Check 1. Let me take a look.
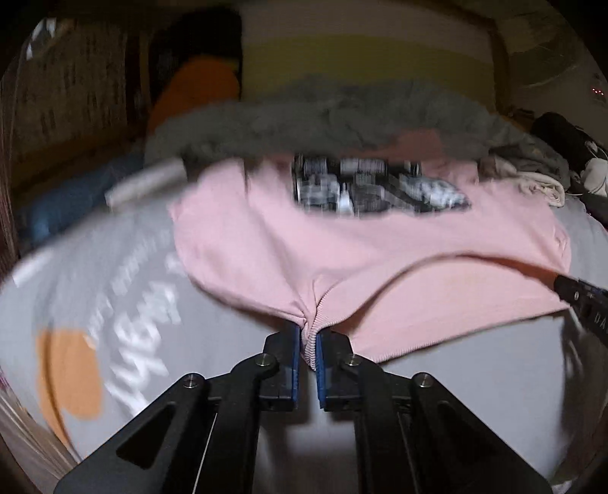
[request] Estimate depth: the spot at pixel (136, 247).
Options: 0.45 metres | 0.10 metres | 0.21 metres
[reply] 0.21 metres
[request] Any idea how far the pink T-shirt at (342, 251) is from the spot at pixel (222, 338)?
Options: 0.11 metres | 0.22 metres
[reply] 0.11 metres
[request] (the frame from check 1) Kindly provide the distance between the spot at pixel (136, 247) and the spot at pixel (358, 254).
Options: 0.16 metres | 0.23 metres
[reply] 0.23 metres
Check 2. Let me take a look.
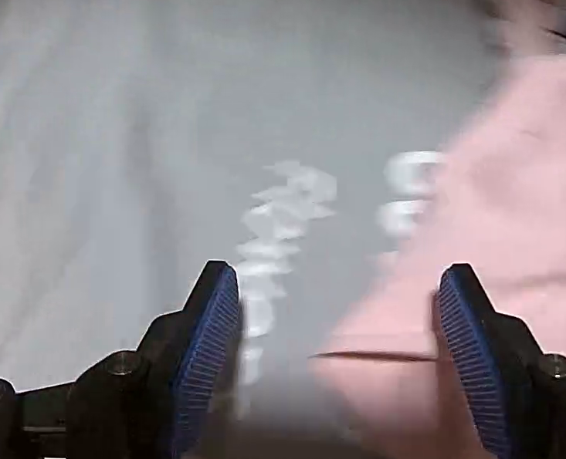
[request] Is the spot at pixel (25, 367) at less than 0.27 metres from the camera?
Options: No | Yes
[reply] Yes
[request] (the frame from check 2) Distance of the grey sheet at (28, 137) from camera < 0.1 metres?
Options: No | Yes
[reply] No
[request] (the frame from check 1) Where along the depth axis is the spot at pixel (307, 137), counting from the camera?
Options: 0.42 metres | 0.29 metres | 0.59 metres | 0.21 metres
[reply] 0.59 metres
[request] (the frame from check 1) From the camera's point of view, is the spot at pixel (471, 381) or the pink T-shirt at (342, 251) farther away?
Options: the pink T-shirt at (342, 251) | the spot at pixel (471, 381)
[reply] the pink T-shirt at (342, 251)
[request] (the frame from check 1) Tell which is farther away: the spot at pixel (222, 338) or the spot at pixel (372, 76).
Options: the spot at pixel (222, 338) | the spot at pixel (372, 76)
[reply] the spot at pixel (372, 76)
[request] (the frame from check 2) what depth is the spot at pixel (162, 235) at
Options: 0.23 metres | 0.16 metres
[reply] 0.16 metres
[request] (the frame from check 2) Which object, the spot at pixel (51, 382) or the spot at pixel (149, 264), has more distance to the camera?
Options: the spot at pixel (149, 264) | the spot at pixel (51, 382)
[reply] the spot at pixel (149, 264)
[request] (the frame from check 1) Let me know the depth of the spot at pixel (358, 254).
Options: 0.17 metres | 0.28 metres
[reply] 0.17 metres
